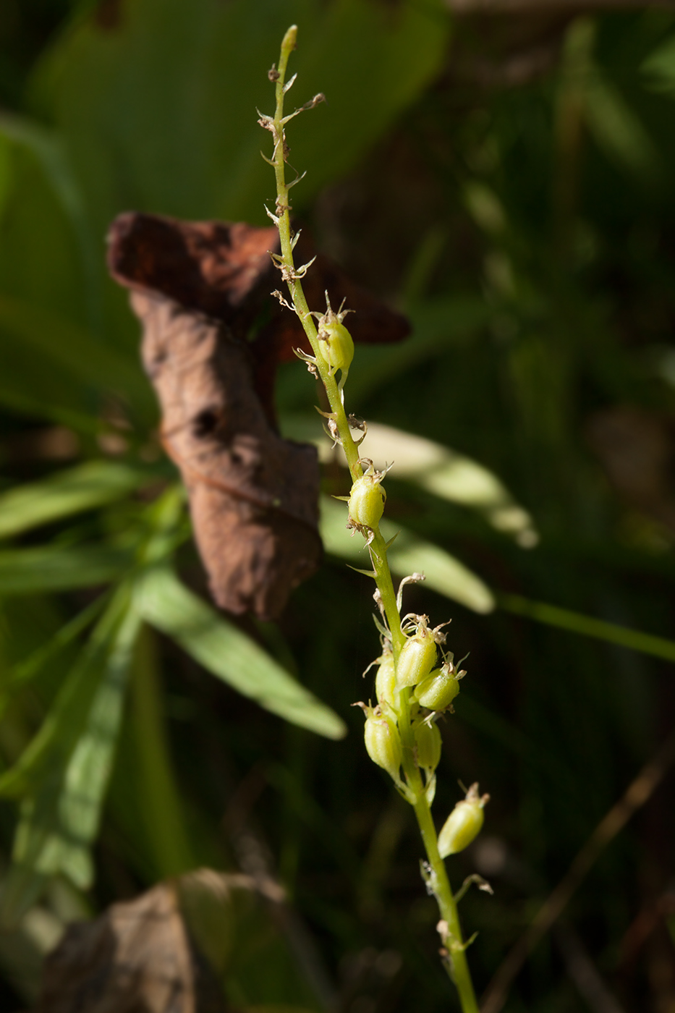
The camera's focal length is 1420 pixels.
Q: Would a 50 mm slot accommodate the withered leaf at (233, 393) widthwise?
A: Yes
Q: Edge to edge, how wide is the blurred green leaf at (229, 653)? (Unit: mm)
A: 5
